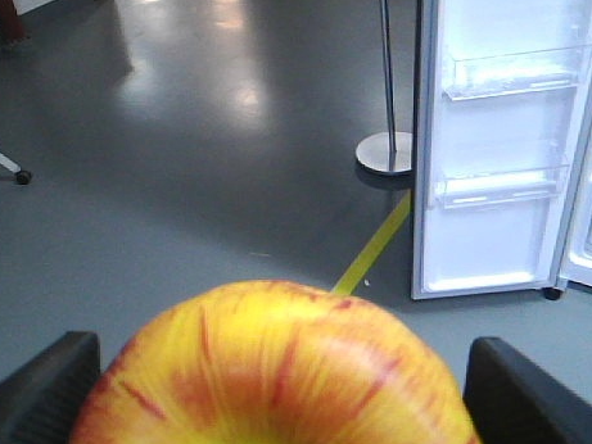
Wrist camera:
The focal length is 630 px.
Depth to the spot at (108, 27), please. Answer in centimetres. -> 365.8
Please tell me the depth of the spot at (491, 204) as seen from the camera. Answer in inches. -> 57.9
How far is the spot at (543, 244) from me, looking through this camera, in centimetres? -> 156.9
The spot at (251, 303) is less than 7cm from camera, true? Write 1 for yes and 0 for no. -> 0
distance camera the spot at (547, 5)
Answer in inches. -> 47.2
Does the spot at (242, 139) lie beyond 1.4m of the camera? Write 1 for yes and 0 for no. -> 1
